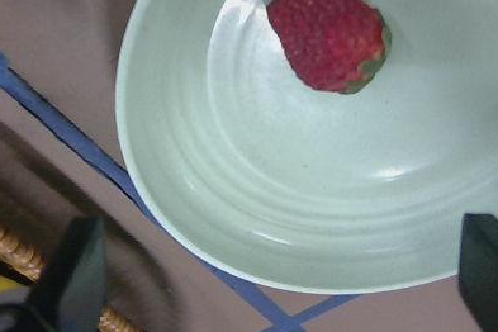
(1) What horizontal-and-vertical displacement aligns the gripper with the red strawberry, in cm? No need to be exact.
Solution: It needs 2 cm to the right and 5 cm up.
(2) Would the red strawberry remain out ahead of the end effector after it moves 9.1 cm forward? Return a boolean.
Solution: false
